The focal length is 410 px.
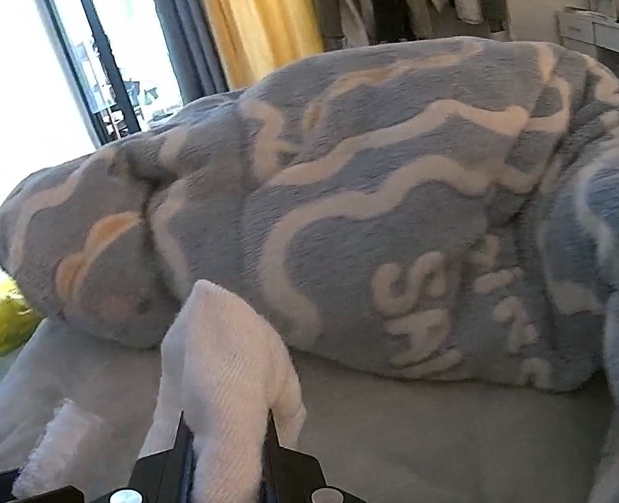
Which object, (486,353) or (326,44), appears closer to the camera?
(486,353)

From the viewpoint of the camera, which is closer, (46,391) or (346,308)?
(346,308)

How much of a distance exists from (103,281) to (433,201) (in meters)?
0.224

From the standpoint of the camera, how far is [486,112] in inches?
10.19

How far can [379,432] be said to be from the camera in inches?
9.06

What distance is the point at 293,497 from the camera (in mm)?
74

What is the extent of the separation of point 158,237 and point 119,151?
0.263 ft

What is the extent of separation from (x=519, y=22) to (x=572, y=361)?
212.0 centimetres

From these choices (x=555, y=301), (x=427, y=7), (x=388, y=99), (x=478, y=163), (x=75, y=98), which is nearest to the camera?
(x=555, y=301)

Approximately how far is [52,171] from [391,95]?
262 millimetres

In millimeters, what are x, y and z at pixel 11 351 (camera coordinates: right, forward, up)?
(-923, 1007, -292)

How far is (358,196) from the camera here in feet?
0.816

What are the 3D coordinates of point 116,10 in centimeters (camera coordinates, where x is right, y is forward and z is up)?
(-95.0, 179.0, 137.6)

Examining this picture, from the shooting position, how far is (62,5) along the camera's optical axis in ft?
5.574

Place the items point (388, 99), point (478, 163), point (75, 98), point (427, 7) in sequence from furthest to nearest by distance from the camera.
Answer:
point (75, 98) → point (427, 7) → point (388, 99) → point (478, 163)

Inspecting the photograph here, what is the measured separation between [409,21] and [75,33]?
173.3cm

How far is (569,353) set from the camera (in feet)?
0.739

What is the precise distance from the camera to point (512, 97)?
0.882 ft

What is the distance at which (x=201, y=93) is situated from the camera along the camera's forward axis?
5.709ft

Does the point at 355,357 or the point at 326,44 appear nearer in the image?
the point at 355,357

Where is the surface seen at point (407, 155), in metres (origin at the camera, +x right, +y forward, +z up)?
(0.063, 0.251, 0.061)

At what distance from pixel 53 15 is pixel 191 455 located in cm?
247.7

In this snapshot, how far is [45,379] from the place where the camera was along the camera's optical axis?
0.916 ft
